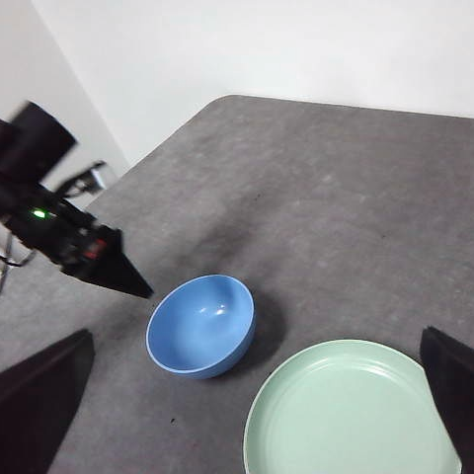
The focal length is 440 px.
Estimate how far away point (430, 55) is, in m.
0.706
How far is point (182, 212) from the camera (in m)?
0.776
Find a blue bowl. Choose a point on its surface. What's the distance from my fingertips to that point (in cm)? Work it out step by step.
Where the fingertips would meet: at (260, 342), depth ≈ 12.3 cm
Blue bowl: at (201, 326), depth ≈ 57.1 cm
Forward = object depth − fingertip depth = 57.1 − 12.3 = 44.8 cm
Right of the fingertips ≈ -7.1 cm
Down from the fingertips ≈ 8.7 cm
Total distance = √(forward² + right² + down²) = √(44.8² + (-7.1)² + 8.7²) = 46.2 cm
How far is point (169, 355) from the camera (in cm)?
52.4
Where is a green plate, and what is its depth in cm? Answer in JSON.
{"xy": [346, 407], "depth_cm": 45.3}
